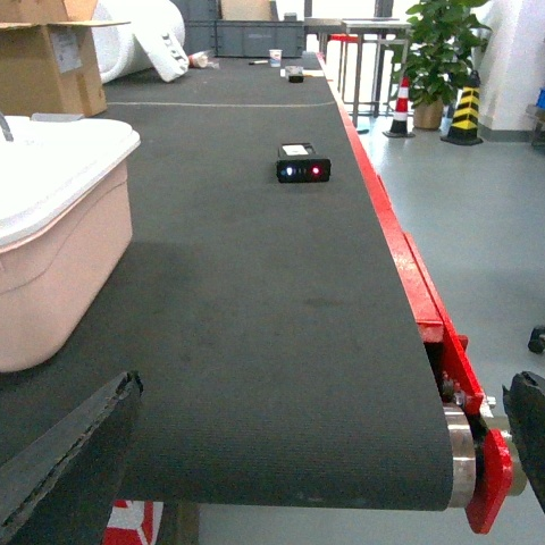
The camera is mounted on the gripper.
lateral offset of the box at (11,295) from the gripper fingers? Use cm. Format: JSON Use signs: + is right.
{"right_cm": -21.6}

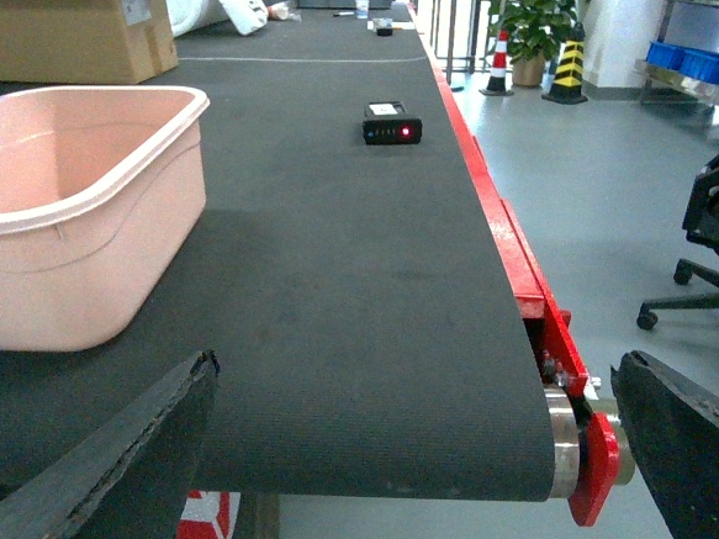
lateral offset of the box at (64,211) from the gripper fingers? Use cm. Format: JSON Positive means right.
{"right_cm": -20.2}

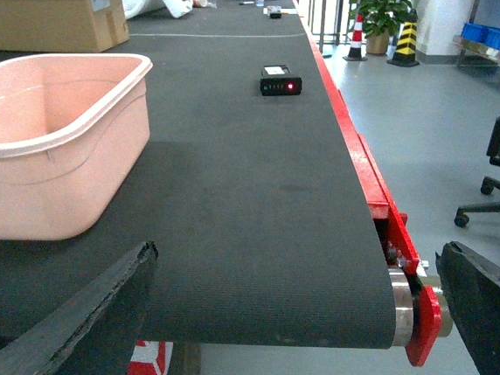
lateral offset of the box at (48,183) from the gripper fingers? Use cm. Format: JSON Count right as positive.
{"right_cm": -22.2}

